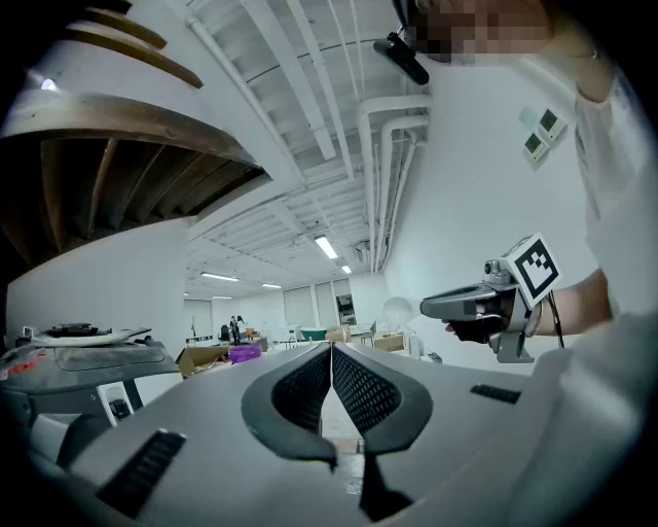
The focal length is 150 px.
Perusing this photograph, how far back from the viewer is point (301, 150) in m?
1.314

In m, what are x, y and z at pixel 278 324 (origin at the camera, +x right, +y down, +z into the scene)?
(-1.613, 1.887, 4.557)

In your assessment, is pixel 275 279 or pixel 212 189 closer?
pixel 212 189

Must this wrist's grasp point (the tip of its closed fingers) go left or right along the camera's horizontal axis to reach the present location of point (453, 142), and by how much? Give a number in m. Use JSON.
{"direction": "right", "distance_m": 0.750}

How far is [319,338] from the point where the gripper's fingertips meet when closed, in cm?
568.8

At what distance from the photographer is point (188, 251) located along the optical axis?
2.481 meters

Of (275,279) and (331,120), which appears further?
(275,279)

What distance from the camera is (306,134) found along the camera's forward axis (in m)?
1.158

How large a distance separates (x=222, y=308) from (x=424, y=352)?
530.1 cm

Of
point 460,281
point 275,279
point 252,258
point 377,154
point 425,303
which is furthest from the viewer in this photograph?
point 275,279

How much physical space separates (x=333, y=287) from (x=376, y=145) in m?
4.468

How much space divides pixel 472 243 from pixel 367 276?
167.09 inches

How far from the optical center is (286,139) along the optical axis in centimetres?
116.0

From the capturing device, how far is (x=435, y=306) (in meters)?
0.183

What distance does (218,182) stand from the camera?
1185mm

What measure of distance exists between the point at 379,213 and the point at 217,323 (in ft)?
16.931

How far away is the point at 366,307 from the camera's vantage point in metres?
4.740

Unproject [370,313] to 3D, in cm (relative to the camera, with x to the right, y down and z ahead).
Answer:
(129.1, 153.7, 467.4)

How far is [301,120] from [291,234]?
1.973m

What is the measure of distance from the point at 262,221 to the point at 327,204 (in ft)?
3.474

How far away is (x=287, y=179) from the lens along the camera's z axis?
1335mm

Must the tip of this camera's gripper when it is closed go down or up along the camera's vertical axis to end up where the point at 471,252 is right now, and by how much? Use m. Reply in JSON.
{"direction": "up", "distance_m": 0.130}

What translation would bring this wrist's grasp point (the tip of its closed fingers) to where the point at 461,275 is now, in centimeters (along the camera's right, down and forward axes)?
(95.8, 2.5, 82.9)

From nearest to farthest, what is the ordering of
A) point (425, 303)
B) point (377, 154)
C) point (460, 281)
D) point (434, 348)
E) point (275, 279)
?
point (425, 303)
point (460, 281)
point (377, 154)
point (434, 348)
point (275, 279)

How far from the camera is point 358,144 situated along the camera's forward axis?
122.2 centimetres

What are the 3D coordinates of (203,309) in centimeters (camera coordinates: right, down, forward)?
(-372.4, 131.7, 373.8)
